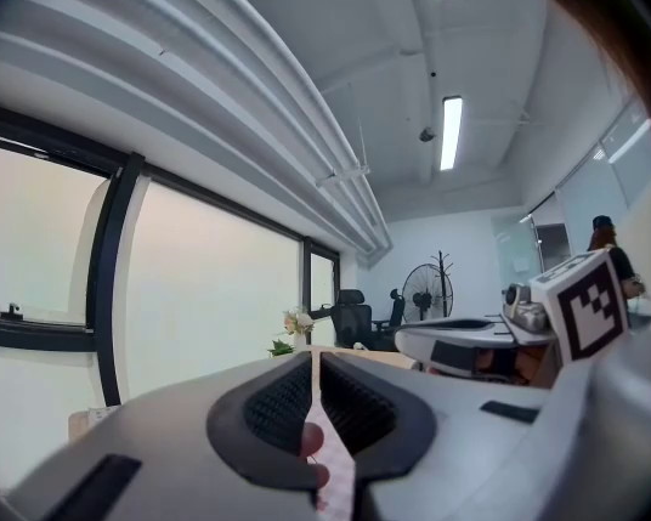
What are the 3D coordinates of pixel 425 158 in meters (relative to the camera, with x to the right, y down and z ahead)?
(1.751, -1.768, 2.748)

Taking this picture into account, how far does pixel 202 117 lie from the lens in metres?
0.67

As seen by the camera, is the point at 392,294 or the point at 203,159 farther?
the point at 392,294

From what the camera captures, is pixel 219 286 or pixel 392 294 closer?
pixel 219 286

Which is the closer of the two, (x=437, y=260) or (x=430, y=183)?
(x=437, y=260)

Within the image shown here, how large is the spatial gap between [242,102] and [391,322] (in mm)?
3176

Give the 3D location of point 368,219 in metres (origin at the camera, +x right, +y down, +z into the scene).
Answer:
(0.560, -0.536, 2.320)

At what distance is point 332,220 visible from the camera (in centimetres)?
207.4

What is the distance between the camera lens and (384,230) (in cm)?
259.1

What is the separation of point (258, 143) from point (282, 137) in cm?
18.7

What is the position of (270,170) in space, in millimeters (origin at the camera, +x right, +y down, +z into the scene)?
(-377, -625, 1160)

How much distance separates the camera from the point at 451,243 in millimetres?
3077

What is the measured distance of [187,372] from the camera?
81.1 centimetres

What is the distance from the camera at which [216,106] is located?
66.5 cm

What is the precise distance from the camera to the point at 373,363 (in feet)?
0.29

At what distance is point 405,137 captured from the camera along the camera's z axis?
7.714ft

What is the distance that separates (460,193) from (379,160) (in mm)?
1838

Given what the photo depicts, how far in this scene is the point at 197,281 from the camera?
970 millimetres

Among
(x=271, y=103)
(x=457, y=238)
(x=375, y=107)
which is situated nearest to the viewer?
(x=271, y=103)

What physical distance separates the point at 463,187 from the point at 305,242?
3.47m

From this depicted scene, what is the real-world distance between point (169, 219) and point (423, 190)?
4165 millimetres

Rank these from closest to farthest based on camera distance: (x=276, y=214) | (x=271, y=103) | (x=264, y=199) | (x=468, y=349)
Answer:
(x=468, y=349) < (x=271, y=103) < (x=264, y=199) < (x=276, y=214)

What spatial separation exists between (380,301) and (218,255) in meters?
3.00
